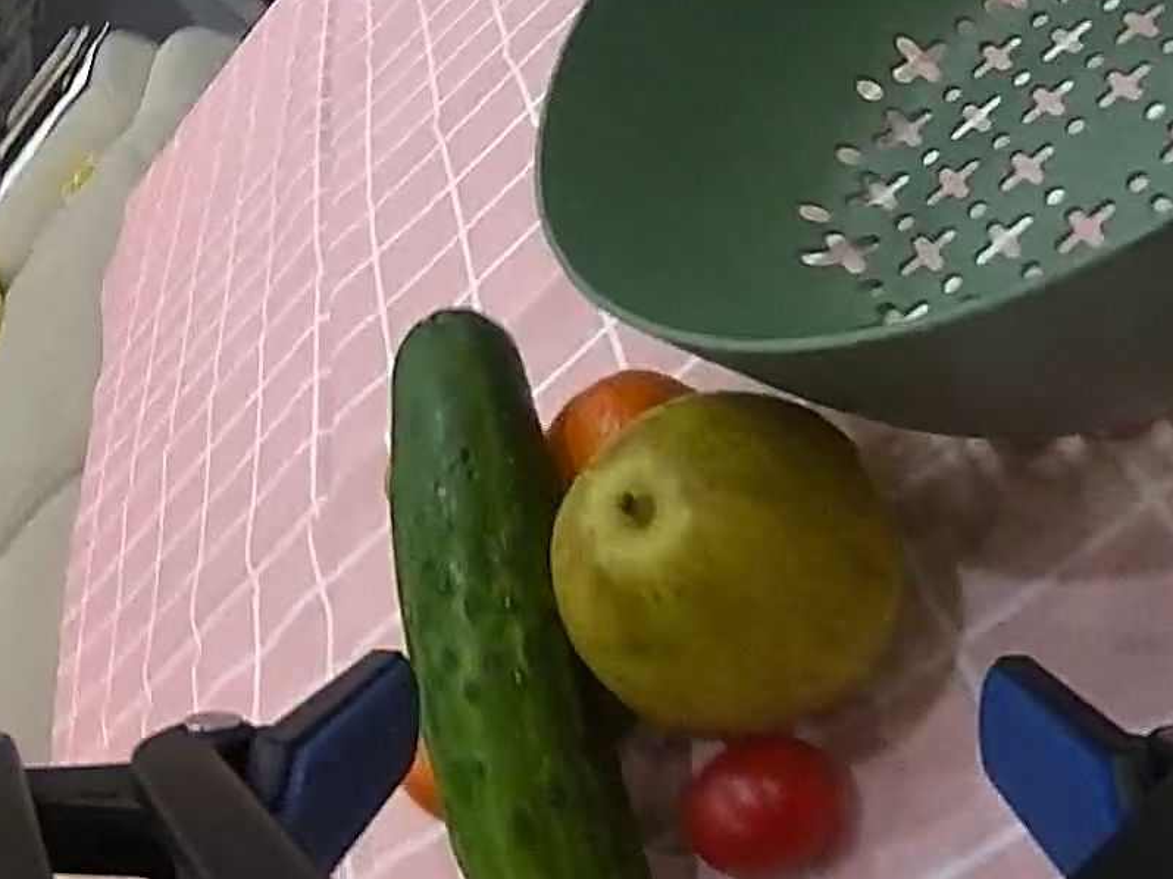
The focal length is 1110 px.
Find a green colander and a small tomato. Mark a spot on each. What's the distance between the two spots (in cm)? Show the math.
Green colander: pixel (1012, 11), depth: about 29.0 cm
Small tomato: pixel (765, 804), depth: about 20.4 cm
Gap across the image: about 20.3 cm
Depth gap = 29.0 - 20.4 = 8.6 cm
Distance = sqrt(gap across the image^2 + depth gap^2) = sqrt(20.3^2 + 8.6^2) = 22.0 cm
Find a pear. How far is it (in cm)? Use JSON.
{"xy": [725, 562], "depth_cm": 18.3}
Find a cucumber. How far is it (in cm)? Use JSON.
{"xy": [512, 643], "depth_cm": 21.8}
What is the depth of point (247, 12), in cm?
270.7
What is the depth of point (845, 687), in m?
0.199
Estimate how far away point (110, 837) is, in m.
0.081
